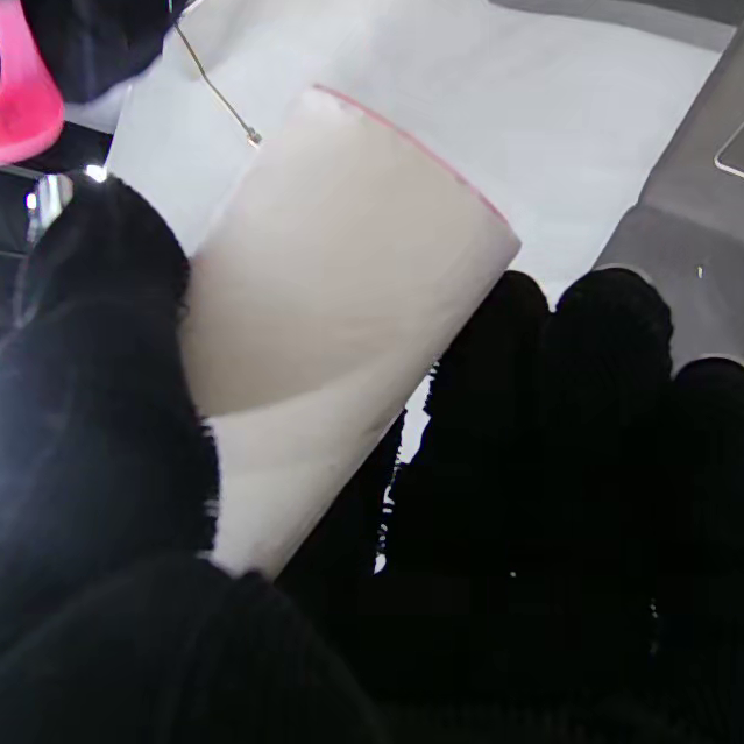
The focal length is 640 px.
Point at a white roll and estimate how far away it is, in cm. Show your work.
Position in the image: (356, 253)
Edges: (192, 260), (398, 412)
Apparent size = sqrt((398 - 192)^2 + (412 - 260)^2) = 256 px
Actual size: about 3.8 cm
Depth = focal length * actual size / apparent size = 640 * 3.8 / 256 = 9.5 cm
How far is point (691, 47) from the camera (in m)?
0.52
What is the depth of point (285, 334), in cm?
9.0
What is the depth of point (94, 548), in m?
0.06
